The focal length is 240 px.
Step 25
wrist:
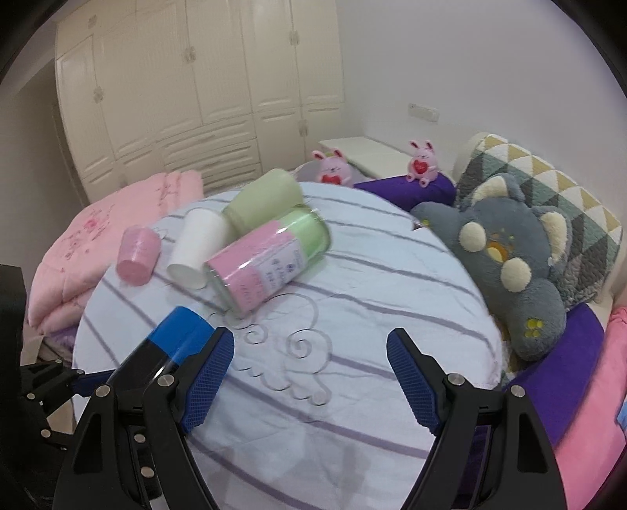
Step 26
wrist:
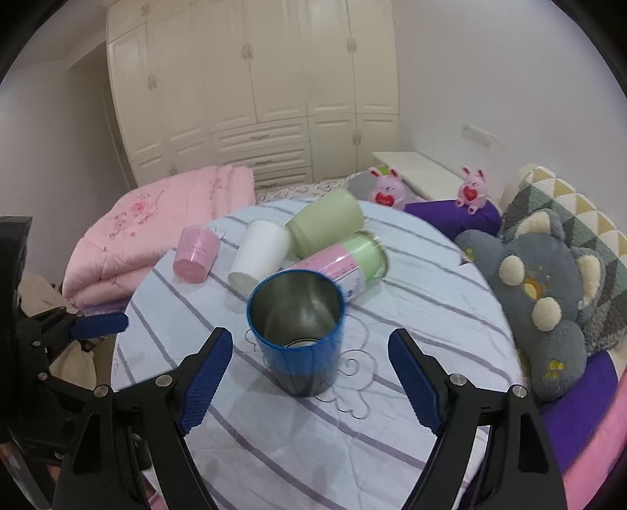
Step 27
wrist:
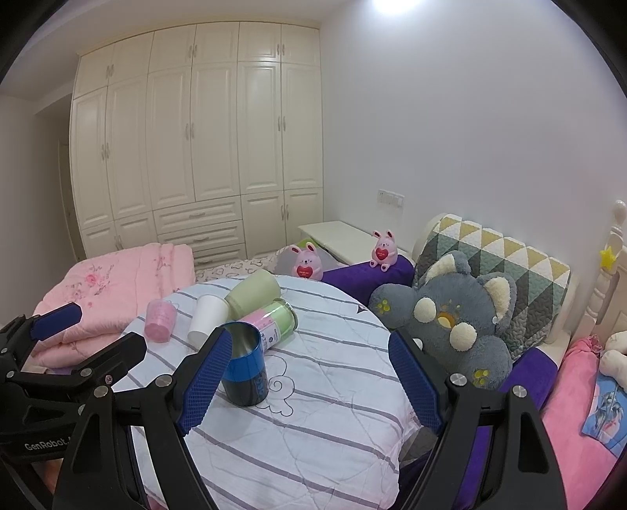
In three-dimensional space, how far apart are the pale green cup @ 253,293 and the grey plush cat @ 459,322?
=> 638 mm
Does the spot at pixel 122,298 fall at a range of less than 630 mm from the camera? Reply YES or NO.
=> NO
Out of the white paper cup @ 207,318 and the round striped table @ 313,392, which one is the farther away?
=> the white paper cup
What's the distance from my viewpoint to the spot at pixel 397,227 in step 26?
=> 395 mm
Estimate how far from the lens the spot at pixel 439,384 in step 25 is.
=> 71 mm
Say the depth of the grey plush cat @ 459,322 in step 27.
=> 661 mm
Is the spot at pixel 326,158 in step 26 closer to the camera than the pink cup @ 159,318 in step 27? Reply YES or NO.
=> NO
